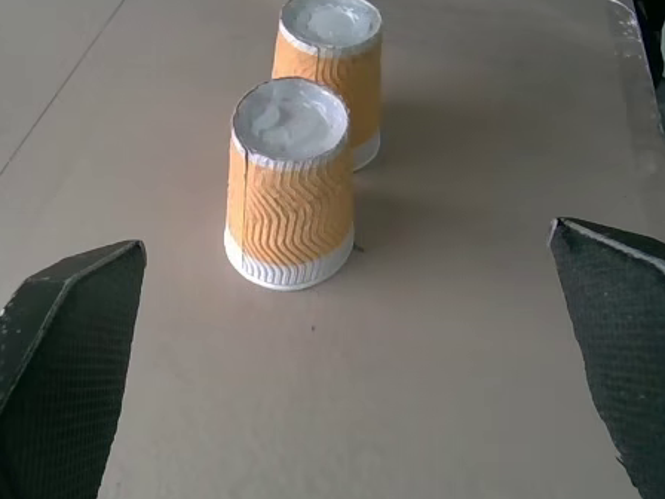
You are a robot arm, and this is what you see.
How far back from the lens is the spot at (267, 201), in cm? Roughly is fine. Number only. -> 27
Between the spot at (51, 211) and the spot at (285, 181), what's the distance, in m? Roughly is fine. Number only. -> 0.15
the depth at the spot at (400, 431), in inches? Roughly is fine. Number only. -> 11
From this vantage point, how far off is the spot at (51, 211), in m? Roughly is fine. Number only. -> 0.32
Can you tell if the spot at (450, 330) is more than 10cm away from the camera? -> Yes
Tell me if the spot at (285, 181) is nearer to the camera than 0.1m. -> No
